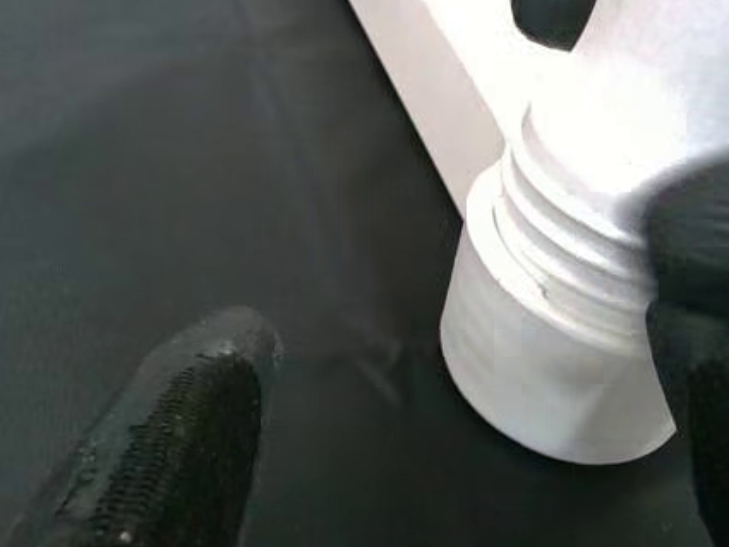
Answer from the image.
Distance between the threaded socket at (x=556, y=352) and the spot at (x=458, y=398) please
Give it in centimeters. Tell me briefly. About 4.3 cm, straight-line.
what depth is the threaded socket at (x=556, y=352) at
Give it in centimeters. Answer in a sentence. I'd estimate 11.7 cm.
Does the gap between the lens and the spot at (x=220, y=95) exceed 10 cm? (Y/N) Y
Which is closest to the camera between the spot at (x=544, y=319) and the spot at (x=395, y=468)? Tell me briefly. the spot at (x=544, y=319)
Roughly how far is the spot at (x=100, y=251) from the spot at (x=395, y=468) in the actual scene, in centimeters? Tell me briefly. About 8.9 cm, straight-line.
distance the spot at (x=601, y=9) and the spot at (x=299, y=228)
Give it in centimeters. Tell me briefly. Somewhere around 10.8 cm.
What distance is the spot at (x=458, y=398) from the camera at, in centimeters? Answer in a sentence. Its depth is about 15.6 cm.
